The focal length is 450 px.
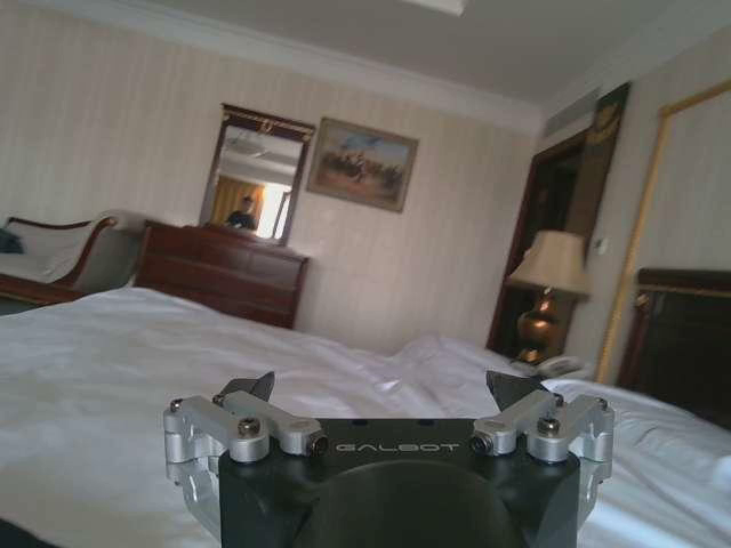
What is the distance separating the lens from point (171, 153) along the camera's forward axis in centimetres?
351.8

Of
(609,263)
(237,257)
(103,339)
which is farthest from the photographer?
(237,257)

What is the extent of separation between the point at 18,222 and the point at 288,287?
2.197 meters

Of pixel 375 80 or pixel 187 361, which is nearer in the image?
pixel 187 361

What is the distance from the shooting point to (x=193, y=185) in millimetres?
3538

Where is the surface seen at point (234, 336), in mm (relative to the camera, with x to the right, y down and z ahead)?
(-373, 174, 1324)

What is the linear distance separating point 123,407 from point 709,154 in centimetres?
222.7

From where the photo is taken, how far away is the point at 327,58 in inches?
139.90

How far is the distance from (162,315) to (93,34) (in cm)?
324.7

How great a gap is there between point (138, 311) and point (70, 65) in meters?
3.159

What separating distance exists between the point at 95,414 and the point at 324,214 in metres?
3.043

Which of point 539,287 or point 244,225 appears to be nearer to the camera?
point 539,287

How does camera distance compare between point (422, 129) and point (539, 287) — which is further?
point (422, 129)

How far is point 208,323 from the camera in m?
1.408

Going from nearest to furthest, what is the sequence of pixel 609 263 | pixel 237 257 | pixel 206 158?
pixel 609 263, pixel 237 257, pixel 206 158

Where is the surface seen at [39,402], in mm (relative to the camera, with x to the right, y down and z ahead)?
(-466, 181, 643)

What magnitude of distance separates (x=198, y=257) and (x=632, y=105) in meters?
2.817

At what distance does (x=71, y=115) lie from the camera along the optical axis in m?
3.465

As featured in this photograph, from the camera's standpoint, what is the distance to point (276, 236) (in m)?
3.550

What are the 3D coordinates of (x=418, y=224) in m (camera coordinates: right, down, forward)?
(0.474, -0.436, 3.655)

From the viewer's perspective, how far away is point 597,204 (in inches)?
99.28

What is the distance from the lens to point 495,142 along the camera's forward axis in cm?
365.6

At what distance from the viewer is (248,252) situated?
3.125 meters
